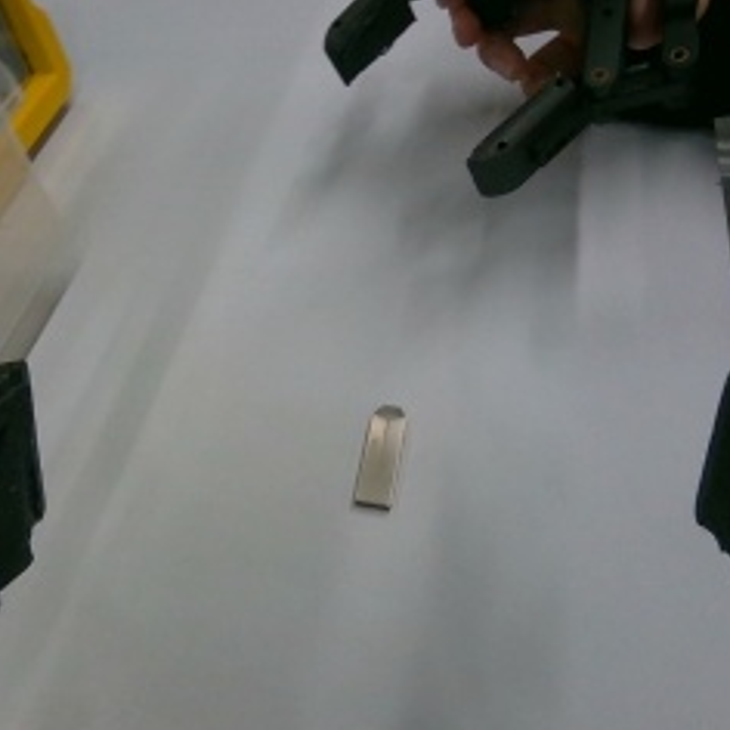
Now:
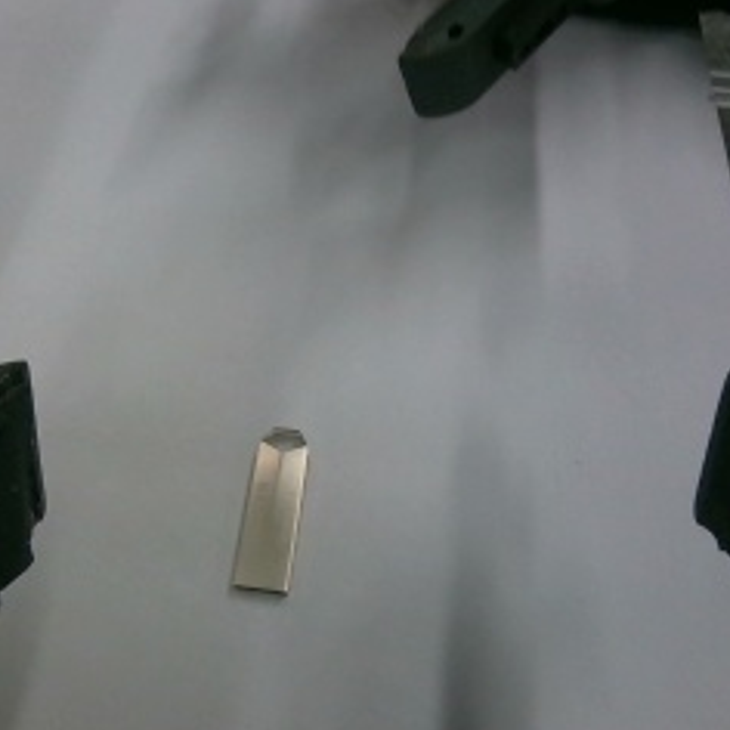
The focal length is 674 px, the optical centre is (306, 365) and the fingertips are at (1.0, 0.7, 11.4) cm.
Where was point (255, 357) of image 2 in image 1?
[369, 360]
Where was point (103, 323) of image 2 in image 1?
[265, 338]
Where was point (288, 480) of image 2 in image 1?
[392, 437]
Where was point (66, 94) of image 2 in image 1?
[238, 181]
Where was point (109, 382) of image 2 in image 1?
[270, 375]
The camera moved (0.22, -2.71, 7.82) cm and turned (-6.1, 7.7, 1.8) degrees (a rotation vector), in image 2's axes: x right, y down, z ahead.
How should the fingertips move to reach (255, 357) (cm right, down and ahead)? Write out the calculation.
Match in image 1: (369, 360)
Lens distortion: small
Without the rotation = (369, 360) rotated by (6.1, -7.7, -1.8) degrees = (277, 287)
Shift in y = 287 - 357 = -70 px
Pixels from centre = 287 - 365 = -78 px
Depth = (focal length * move down - pixels from centre * move ahead) / shift = (674 * (-2.71) - (-78) * 7.82) / (-70) = (-1826.54 - (-609.96)) / (-70) = -1216.58 / (-70) = 17.4 cm
Right of the camera = (x - centre x) * depth / focal length = (255 - 306) * 17.4 / 674 = -1.3 cm
Down from the camera = (y - centre y) * depth / focal length = (357 - 365) * 17.4 / 674 = -0.2 cm
From the fingertips = (right, down, depth) - fingertips = (-1.3, -0.2, 17.4) - (1.0, 0.7, 11.4) = (-2.3, -0.9, 6.0) cm
Would closing now pinch that exact spot? no
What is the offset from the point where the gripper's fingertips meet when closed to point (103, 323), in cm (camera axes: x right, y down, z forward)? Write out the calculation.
Match in image 1: (265, 338)
Lens distortion: small
Without the rotation = (265, 338) rotated by (6.1, -7.7, -1.8) degrees = (170, 267)
Shift in x = 170 - 103 = 67 px
Pixels from centre = 170 - 306 = -136 px
Depth = (focal length * move right - pixels from centre * move ahead) / shift = (674 * 0.22 - (-136) * 7.82) / 67 = (148.28 - (-1063.52)) / 67 = 1211.8 / 67 = 18.1 cm
Right of the camera = (x - centre x) * depth / focal length = (103 - 306) * 18.1 / 674 = -5.5 cm
Down from the camera = (y - centre y) * depth / focal length = (323 - 365) * 18.1 / 674 = -1.1 cm
From the fingertips = (right, down, depth) - fingertips = (-5.5, -1.1, 18.1) - (1.0, 0.7, 11.4) = (-6.5, -1.8, 6.7) cm
Would closing now pinch that exact spot? no
